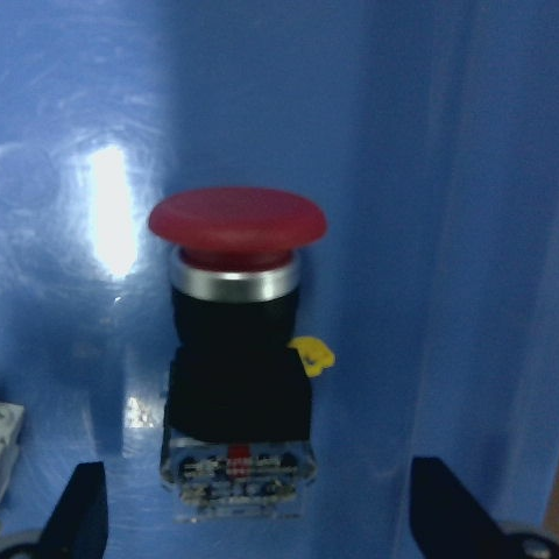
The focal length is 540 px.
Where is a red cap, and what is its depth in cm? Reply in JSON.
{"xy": [228, 227], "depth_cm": 11.0}
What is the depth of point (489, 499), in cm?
16.7
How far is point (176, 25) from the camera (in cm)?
12.3
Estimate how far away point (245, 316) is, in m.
0.116
